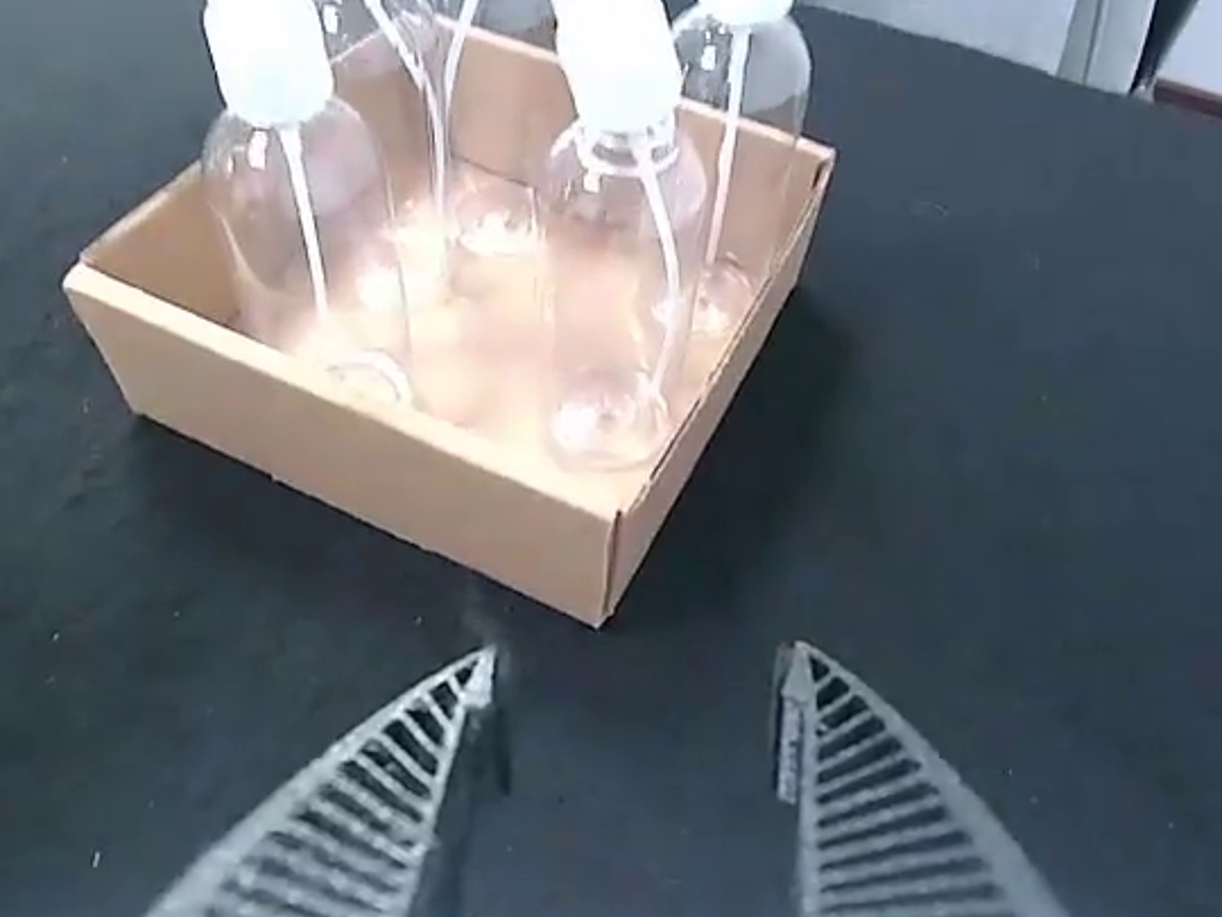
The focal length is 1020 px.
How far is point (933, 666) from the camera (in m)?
0.257
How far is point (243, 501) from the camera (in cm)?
28.1
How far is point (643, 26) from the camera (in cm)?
19.3
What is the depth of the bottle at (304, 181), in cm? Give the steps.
True size ~ 3.9 cm
Edge pixels: (208, 196), (385, 170)
Size in the image = sqrt((385 - 208)**2 + (196 - 170)**2) = 179 px
Depth = focal length * true size / size in the image = 1020 * 3.9 / 179 = 22.2 cm
